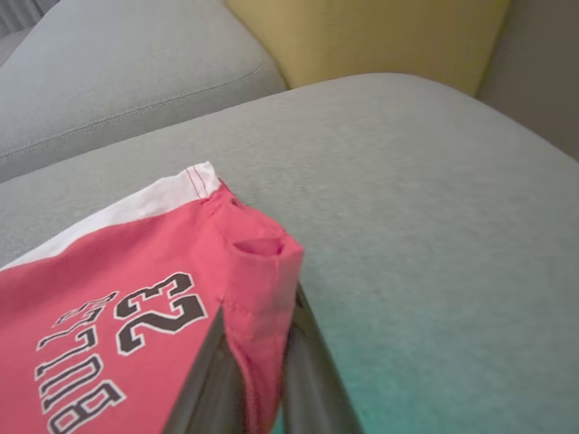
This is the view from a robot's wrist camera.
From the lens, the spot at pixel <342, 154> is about twenty-three centimetres away.
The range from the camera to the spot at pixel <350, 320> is fourteen centimetres.
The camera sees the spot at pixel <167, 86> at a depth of forty-two centimetres.
